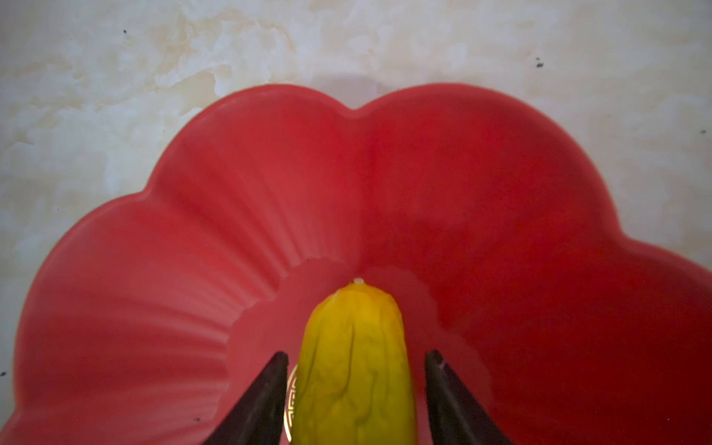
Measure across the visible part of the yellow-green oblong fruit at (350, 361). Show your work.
Actual span ~ 3.6 cm
Opposite edges: (298, 361), (408, 361)
Apparent span = 408 - 298 = 110 px
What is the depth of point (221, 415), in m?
0.126
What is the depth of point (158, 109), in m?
0.168
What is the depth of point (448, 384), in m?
0.074
